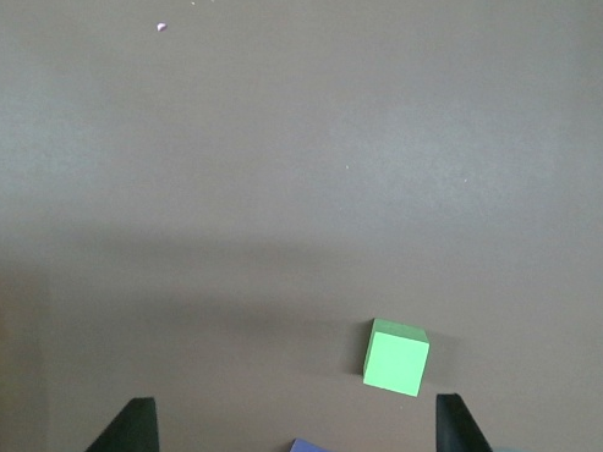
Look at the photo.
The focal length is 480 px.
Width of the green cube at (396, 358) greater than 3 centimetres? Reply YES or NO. YES
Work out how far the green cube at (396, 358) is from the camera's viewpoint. About 20.0 inches
